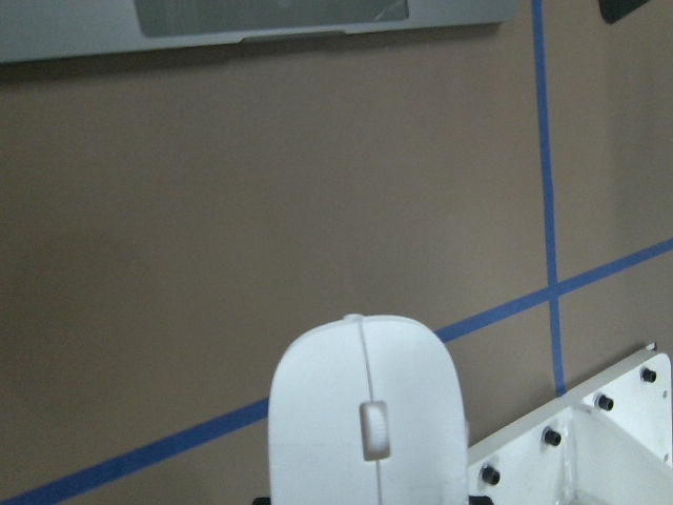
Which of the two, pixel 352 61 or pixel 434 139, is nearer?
pixel 352 61

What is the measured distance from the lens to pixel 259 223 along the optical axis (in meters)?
0.254

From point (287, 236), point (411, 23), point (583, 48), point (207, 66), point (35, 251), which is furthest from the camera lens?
point (583, 48)

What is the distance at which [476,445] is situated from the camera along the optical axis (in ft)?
1.115

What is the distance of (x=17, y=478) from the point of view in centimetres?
21.0

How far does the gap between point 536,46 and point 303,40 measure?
181mm

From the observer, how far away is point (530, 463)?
35.4 cm

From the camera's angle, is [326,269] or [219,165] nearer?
[219,165]

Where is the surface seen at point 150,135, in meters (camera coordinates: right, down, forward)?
(-0.087, -0.056, 0.228)

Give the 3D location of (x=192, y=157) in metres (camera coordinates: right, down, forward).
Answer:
(-0.070, -0.047, 0.237)

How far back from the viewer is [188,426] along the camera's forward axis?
0.244 metres

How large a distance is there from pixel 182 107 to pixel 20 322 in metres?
0.120

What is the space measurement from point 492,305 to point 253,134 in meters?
0.201

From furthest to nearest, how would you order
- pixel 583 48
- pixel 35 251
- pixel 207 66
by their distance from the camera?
pixel 583 48 > pixel 207 66 > pixel 35 251

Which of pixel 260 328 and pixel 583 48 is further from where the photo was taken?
pixel 583 48

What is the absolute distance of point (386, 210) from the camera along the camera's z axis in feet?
0.960

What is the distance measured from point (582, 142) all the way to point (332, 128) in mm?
214

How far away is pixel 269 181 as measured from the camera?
0.841ft

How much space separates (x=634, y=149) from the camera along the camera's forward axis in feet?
1.322

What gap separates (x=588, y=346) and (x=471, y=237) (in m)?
0.155

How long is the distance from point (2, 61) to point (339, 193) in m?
0.165

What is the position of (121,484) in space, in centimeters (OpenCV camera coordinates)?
(-10.3, 11.0, 23.4)

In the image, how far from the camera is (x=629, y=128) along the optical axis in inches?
15.65
